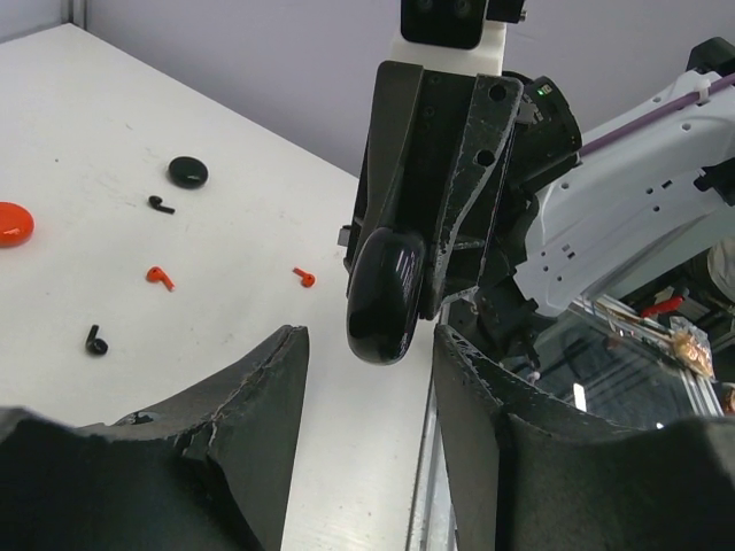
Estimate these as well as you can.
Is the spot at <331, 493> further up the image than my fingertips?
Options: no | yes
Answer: no
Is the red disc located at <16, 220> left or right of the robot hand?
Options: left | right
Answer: left
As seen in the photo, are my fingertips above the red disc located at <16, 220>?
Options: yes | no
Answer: no
